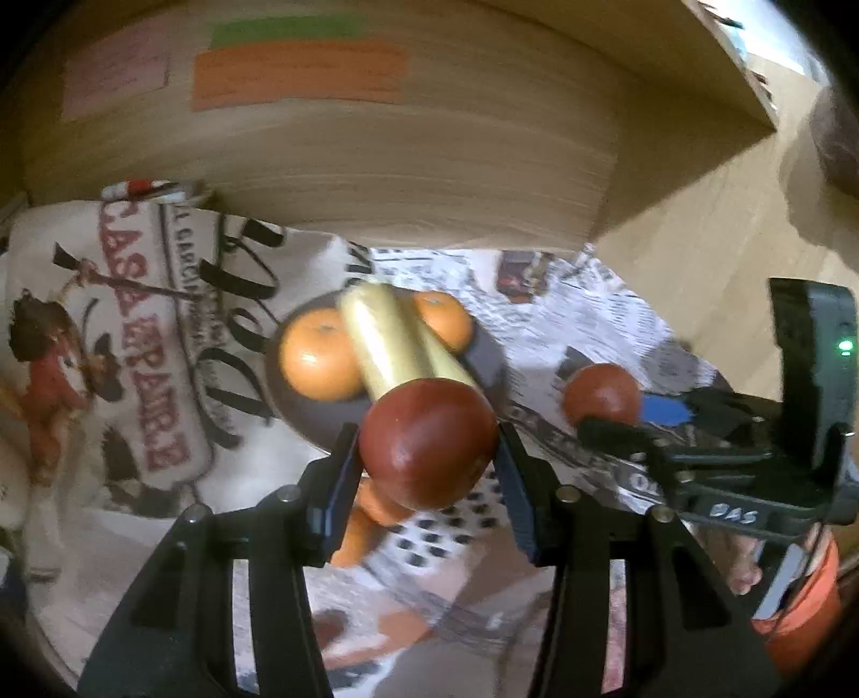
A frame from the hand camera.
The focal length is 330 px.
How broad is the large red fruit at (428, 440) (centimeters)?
4.2 cm
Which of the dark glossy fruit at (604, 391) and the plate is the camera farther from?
the plate
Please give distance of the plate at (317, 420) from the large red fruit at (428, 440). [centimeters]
13.7 cm
